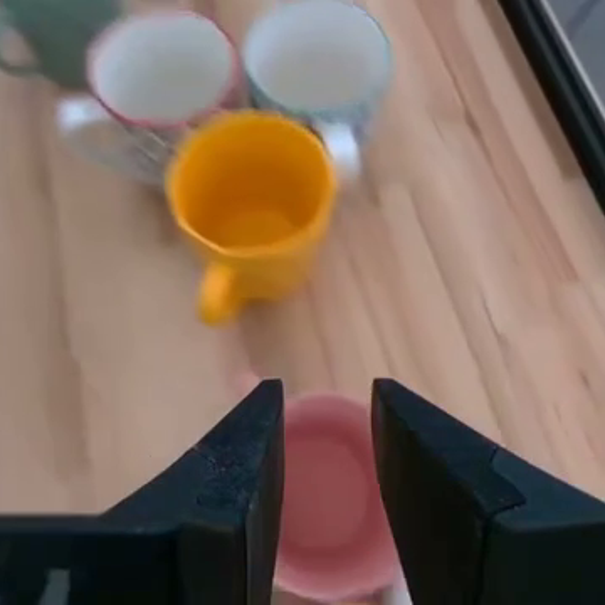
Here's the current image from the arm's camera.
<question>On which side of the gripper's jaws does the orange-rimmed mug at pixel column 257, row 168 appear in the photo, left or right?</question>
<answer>Left</answer>
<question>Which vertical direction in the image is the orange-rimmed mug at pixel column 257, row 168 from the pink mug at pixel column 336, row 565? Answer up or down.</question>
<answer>Up</answer>
